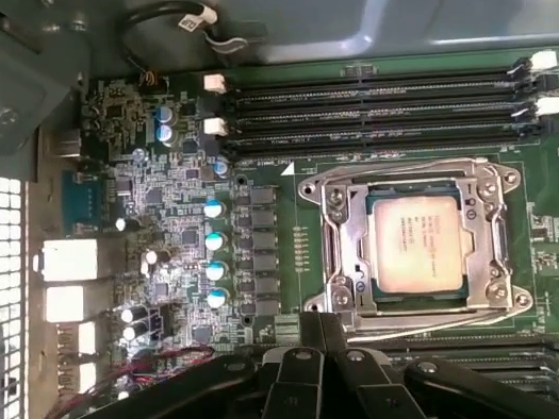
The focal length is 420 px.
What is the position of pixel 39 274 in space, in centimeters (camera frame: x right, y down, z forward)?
(-10.0, 2.7, 17.7)

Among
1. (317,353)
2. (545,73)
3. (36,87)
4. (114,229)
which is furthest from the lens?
(114,229)

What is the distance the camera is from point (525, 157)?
7.54 inches

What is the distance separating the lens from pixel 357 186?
191mm

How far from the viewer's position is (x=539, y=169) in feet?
0.625

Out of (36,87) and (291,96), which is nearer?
(36,87)

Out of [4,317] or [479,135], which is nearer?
[4,317]

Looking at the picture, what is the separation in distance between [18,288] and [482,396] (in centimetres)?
16.7

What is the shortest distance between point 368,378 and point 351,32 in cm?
14.6

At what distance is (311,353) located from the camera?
11.8 cm

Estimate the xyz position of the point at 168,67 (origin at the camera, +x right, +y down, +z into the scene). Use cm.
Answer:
(-5.4, -6.9, 20.3)

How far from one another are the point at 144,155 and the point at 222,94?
0.160 feet

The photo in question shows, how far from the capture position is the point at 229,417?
0.336 feet

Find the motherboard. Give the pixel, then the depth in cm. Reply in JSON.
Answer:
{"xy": [267, 173], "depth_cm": 20.1}

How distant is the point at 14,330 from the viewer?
0.165 m

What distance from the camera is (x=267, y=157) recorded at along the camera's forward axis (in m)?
0.201

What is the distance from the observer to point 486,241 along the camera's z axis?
0.606ft

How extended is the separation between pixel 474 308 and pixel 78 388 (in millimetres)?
179
